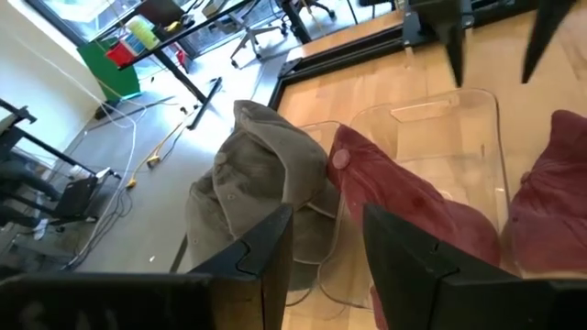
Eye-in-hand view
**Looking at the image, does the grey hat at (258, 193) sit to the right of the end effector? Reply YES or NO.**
NO

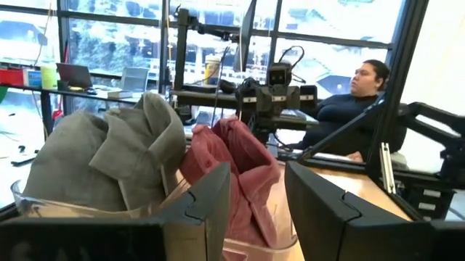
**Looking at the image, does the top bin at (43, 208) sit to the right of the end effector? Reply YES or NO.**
NO

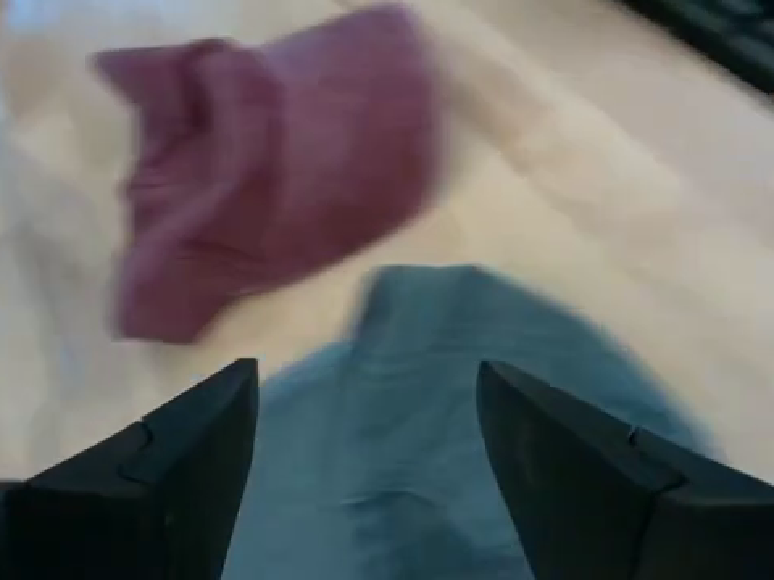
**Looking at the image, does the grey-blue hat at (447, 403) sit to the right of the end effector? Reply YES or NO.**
YES

